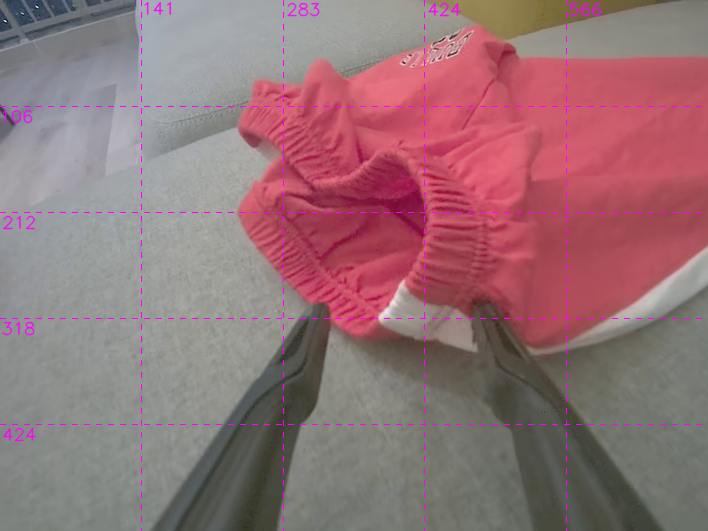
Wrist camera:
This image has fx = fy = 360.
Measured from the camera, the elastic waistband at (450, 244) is 9.9 cm away.
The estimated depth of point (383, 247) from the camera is 15.4 cm.
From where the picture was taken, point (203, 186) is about 24.6 cm away.
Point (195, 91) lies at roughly 49.7 cm from the camera.
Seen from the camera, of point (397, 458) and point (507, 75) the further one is point (507, 75).
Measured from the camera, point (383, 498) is 10.2 cm away.
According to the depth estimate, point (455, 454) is 10.6 cm from the camera.
